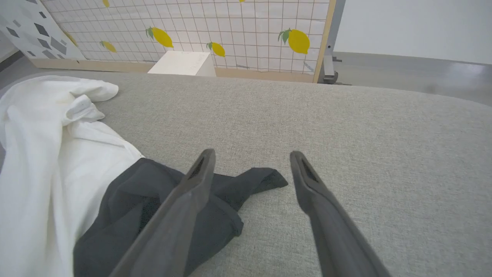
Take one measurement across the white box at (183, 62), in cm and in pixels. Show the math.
Real size ≈ 24.2 cm
Opposite edges: (157, 62), (213, 64)
Size in the image = sqrt((213 - 157)^2 + (64 - 62)^2) = 56 px
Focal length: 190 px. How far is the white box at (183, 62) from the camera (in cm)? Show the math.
Distance from the camera = focal length * real size / size in the image = 190 * 24.2 / 56 = 82.1 cm
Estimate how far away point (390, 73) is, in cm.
85.1
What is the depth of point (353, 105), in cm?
27.4
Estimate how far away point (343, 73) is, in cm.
88.1
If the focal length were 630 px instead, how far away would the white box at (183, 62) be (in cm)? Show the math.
Distance from the camera = focal length * real size / size in the image = 630 * 24.2 / 56 = 272.2 cm
